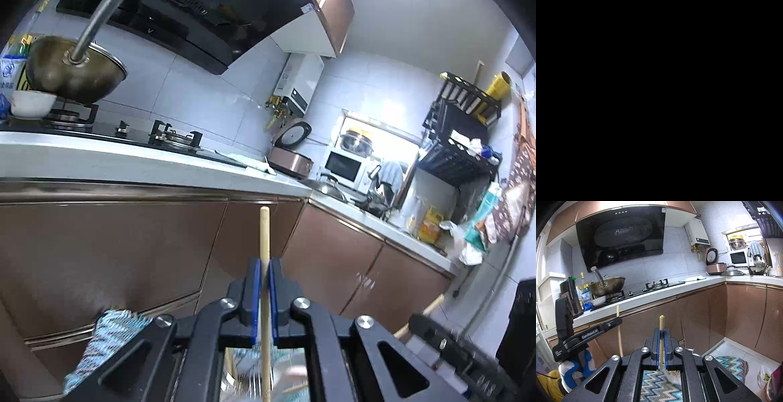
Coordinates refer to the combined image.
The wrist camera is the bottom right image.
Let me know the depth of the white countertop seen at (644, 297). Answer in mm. 508 mm
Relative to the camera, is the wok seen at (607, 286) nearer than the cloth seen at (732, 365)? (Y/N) N
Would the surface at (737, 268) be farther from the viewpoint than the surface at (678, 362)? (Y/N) Y
